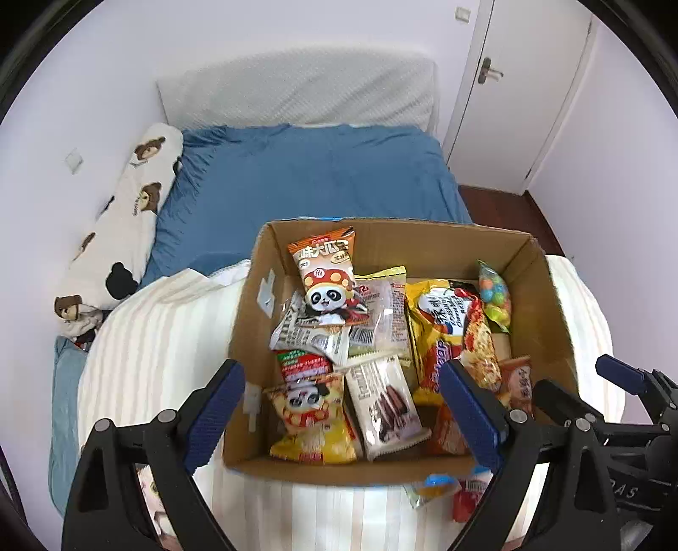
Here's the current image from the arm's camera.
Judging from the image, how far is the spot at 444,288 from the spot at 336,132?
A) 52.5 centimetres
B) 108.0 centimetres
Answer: B
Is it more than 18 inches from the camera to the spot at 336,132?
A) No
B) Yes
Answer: B
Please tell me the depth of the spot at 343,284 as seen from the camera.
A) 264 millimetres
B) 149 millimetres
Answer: A
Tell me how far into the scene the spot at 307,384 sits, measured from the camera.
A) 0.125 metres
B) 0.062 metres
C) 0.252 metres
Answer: C
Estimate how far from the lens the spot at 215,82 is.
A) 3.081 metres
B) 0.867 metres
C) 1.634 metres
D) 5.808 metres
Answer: B
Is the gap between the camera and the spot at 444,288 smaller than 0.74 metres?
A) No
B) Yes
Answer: B
